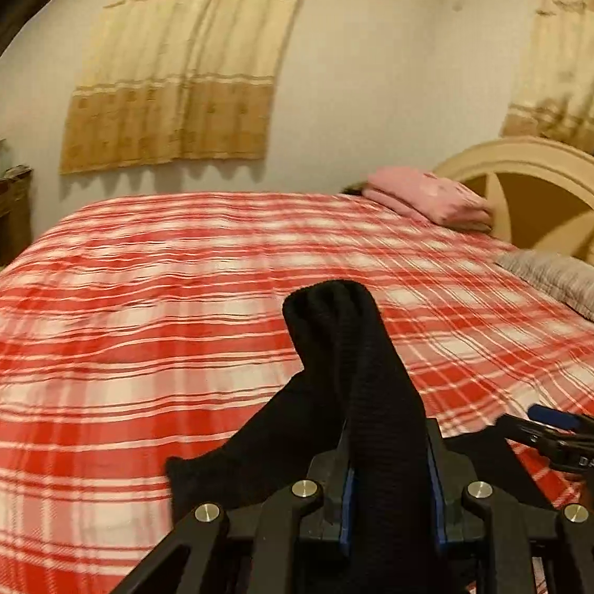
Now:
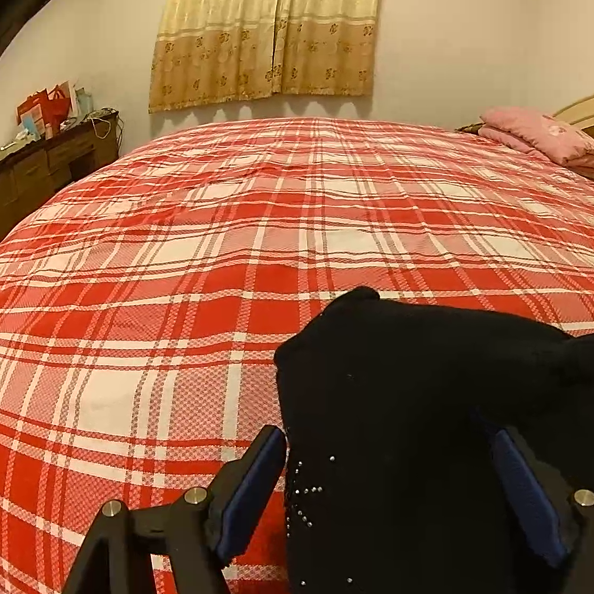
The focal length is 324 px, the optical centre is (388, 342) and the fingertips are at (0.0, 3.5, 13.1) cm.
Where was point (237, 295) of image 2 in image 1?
[176, 440]
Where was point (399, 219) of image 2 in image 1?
[281, 345]
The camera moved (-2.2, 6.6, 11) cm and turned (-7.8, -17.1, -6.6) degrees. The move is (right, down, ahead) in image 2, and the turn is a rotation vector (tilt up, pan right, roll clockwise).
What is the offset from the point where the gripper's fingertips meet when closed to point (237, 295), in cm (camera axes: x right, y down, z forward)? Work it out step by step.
Same point in image 1: (176, 440)
Lens distortion: too large to triangulate
Depth by eye ~ 19.8 cm
Right of the camera ~ -10.1 cm
Down from the camera ~ -3.2 cm
From the fingertips = (right, down, depth) - fingertips = (-10.1, -3.2, 19.8) - (0.0, 3.5, 13.1) = (-10.1, -6.7, 6.7) cm
Between the fingers? no
